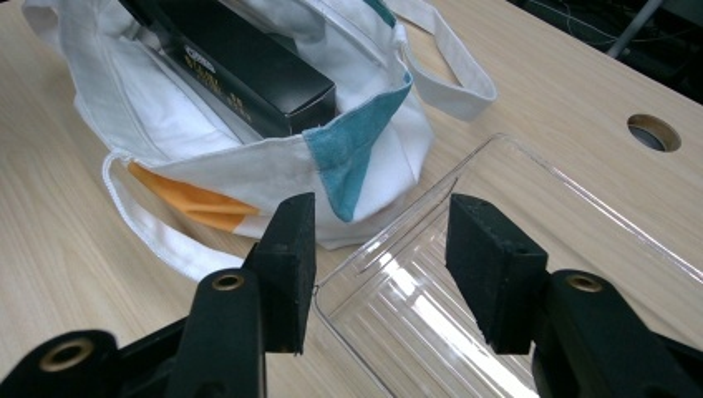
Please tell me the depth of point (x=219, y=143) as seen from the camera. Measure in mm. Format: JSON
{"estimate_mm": 260}
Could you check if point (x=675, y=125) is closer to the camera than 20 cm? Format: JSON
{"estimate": false}
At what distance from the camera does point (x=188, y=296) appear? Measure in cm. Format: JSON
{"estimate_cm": 22.8}
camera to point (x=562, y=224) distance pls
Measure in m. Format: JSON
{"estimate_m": 0.282}
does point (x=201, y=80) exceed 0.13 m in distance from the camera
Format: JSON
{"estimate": true}
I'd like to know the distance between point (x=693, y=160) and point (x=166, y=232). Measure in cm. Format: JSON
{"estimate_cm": 44.7}
